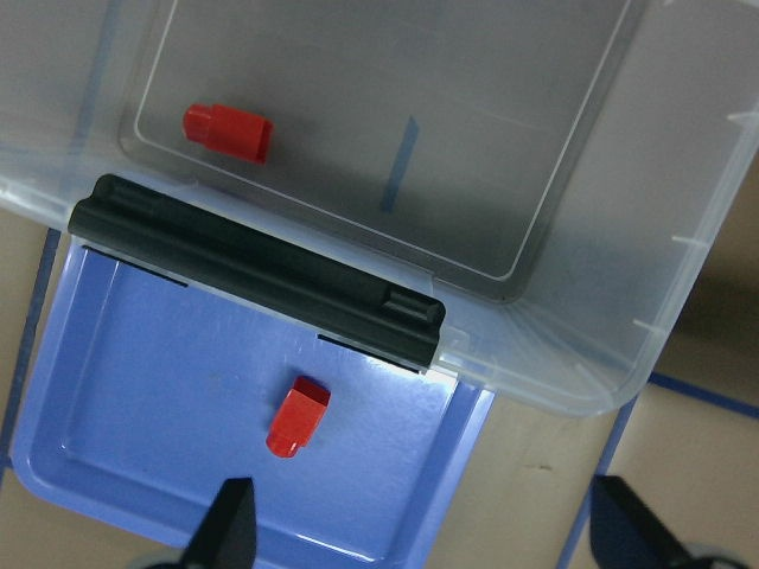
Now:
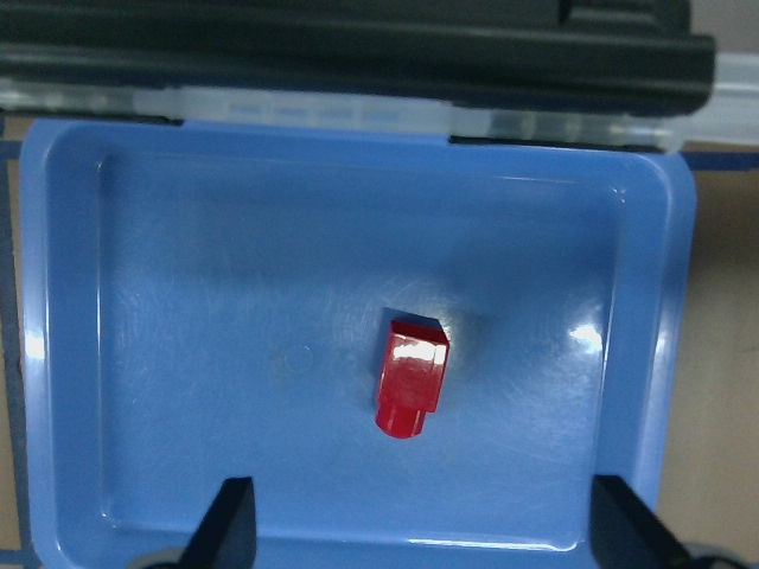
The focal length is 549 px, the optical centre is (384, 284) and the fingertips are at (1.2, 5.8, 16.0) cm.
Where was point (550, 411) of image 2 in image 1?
[386, 467]
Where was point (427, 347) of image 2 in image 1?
[311, 404]
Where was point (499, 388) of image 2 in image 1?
[357, 441]
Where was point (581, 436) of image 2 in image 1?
[401, 489]
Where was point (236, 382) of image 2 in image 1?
[181, 385]
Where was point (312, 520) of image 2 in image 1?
[205, 492]
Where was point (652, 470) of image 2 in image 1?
[434, 526]
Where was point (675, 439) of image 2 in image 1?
[461, 509]
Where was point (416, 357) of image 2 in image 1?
[302, 408]
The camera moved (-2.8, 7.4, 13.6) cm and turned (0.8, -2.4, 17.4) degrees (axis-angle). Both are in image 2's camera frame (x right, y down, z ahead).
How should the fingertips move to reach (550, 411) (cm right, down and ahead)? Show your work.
In image 1: (386, 467)
Lens distortion: small
With the camera's turn undone = (386, 467) rotated by (-0.8, 2.4, -17.4) degrees = (465, 463)
Parallax in x = 465 - 550 = -85 px
Pixels from centre = 465 - 384 = 81 px
Depth = (focal length * move right - pixels from centre * move ahead) / parallax = (549 * (-2.8) - 81 * 13.6) / (-85) = (-1537.2 - 1101.6) / (-85) = -2638.8 / (-85) = 31.0 cm
Right of the camera = (x - centre x) * depth / focal length = (550 - 384) * 31.0 / 549 = 9.4 cm
Down from the camera = (y - centre y) * depth / focal length = (411 - 284) * 31.0 / 549 = 7.2 cm
Offset = (right, down, depth) - fingertips = (9.4, 7.2, 31.0) - (1.2, 5.8, 16.0) = (8.2, 1.4, 15.0) cm
Between the fingers? no
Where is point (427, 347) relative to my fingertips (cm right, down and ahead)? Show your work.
In image 1: (311, 404)
Lens distortion: small
With the camera's turn undone = (311, 404) rotated by (-0.8, 2.4, -17.4) degrees = (374, 424)
Parallax in y = 424 - 347 = 77 px
Pixels from centre = 424 - 284 = 140 px
Depth = (focal length * move down - pixels from centre * move ahead) / parallax = (549 * 7.4 - 140 * 13.6) / 77 = (4062.6 - 1904) / 77 = 2158.6 / 77 = 28.0 cm
Right of the camera = (x - centre x) * depth / focal length = (427 - 384) * 28.0 / 549 = 2.2 cm
Down from the camera = (y - centre y) * depth / focal length = (347 - 284) * 28.0 / 549 = 3.2 cm
Offset = (right, down, depth) - fingertips = (2.2, 3.2, 28.0) - (1.2, 5.8, 16.0) = (1.0, -2.6, 12.0) cm
Between the fingers? no
